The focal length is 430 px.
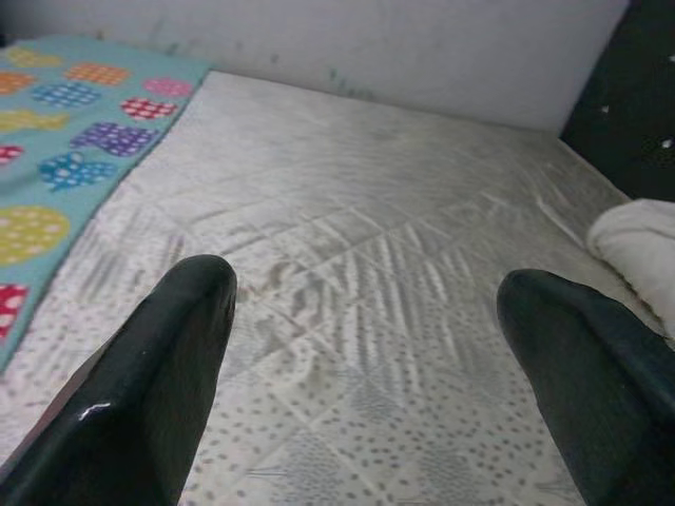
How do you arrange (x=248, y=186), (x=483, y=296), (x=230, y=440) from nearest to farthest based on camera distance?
(x=230, y=440), (x=483, y=296), (x=248, y=186)

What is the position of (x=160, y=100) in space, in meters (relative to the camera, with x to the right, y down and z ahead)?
(-0.445, -0.371, 1.049)

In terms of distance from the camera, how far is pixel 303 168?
93.2 centimetres

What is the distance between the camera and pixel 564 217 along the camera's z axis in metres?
1.020

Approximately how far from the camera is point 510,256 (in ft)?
2.693

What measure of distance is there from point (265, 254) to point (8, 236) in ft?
1.137

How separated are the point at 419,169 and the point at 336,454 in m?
0.770

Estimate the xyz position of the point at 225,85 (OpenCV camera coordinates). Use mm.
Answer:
(-338, -480, 1238)

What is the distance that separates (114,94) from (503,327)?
1149mm

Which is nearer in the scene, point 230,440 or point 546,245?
point 230,440

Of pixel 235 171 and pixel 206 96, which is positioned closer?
pixel 235 171

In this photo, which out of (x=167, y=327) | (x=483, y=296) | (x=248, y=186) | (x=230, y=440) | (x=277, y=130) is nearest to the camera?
(x=167, y=327)

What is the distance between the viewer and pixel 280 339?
540 mm

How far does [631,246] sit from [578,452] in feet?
2.923

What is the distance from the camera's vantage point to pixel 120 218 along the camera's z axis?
0.668 meters

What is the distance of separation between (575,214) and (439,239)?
1.518 ft

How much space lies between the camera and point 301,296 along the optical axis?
0.611m

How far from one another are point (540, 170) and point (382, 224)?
67.3 cm

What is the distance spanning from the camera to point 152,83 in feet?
3.672

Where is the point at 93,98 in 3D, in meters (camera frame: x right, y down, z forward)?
(-0.568, -0.350, 0.976)

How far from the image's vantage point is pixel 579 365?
2.93 inches

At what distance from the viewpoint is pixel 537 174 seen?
3.953 ft

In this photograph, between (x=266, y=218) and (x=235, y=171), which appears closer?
(x=266, y=218)
